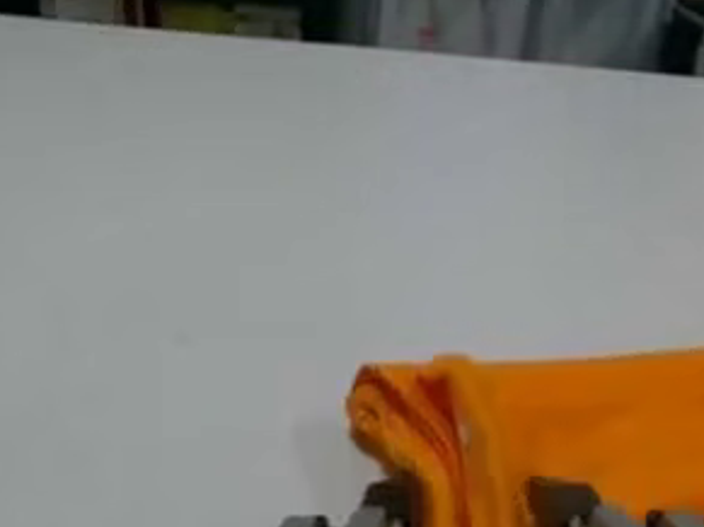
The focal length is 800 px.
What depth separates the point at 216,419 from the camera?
0.823 ft

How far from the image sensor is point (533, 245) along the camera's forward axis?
1.211ft

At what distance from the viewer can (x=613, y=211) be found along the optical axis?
409mm

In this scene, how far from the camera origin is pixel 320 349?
286 mm

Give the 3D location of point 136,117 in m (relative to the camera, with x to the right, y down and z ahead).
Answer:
(-0.121, -0.083, 0.475)

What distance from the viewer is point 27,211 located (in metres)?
0.366

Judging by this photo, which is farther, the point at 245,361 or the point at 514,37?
the point at 514,37

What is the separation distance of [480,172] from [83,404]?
0.262 m

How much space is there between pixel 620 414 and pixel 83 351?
0.182 meters

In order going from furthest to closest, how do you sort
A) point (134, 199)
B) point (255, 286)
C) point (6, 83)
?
point (6, 83) → point (134, 199) → point (255, 286)

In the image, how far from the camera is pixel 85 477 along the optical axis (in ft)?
0.747

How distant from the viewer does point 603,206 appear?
16.32 inches

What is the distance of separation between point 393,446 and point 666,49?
1.989 m

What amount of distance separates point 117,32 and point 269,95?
0.164m

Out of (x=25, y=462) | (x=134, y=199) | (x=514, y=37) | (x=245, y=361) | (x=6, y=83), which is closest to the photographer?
(x=25, y=462)

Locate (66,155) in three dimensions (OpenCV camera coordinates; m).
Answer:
(-0.142, -0.053, 0.420)

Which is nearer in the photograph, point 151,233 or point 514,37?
point 151,233

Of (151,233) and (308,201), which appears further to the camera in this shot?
(308,201)

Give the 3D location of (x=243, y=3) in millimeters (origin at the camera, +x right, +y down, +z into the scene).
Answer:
(-244, -597, 1907)

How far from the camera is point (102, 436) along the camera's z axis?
242mm

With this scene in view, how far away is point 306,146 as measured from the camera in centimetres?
45.5

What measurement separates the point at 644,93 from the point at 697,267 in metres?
0.296

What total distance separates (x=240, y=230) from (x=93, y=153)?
4.41 inches
